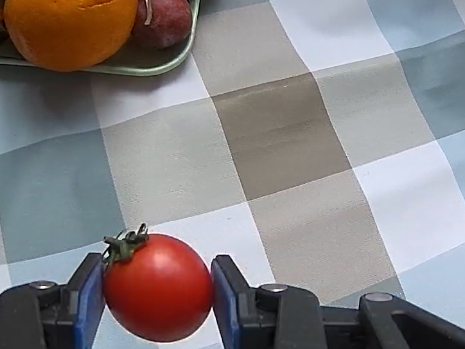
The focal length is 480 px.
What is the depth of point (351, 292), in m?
0.222
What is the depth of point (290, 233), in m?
0.237
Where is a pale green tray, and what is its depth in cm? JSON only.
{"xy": [154, 58], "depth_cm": 27.8}
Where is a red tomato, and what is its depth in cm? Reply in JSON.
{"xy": [158, 287], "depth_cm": 13.0}
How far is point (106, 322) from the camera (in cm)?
21.7
